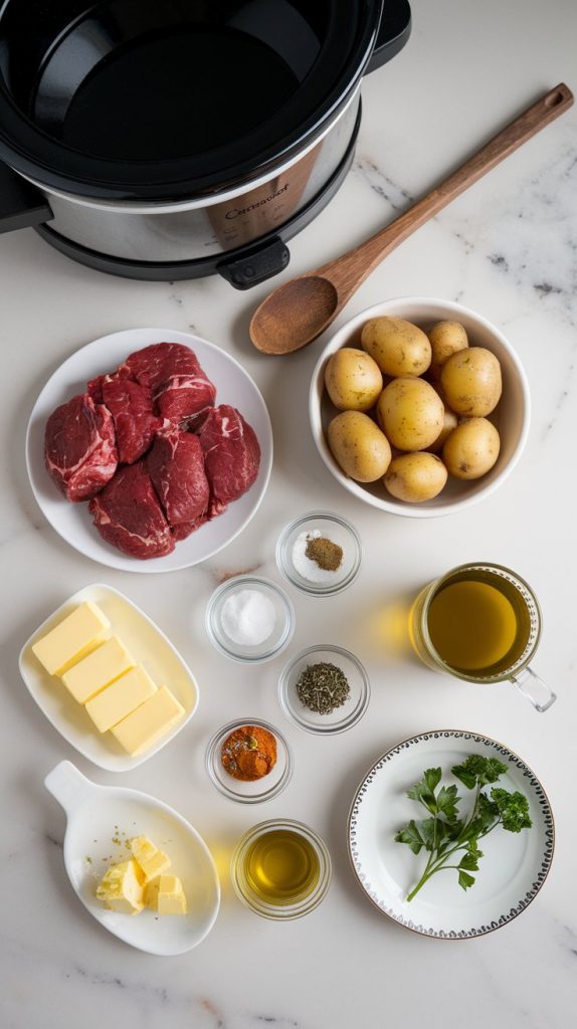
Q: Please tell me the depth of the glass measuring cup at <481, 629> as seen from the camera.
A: Roughly 0.962 m.
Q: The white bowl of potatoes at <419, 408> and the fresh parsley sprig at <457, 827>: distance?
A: Roughly 0.336 m.
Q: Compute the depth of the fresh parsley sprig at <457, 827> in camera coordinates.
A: The fresh parsley sprig at <457, 827> sits about 0.963 m away.
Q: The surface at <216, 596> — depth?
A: I'd say 0.985 m.
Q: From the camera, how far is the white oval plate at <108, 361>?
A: I'd estimate 0.987 m.
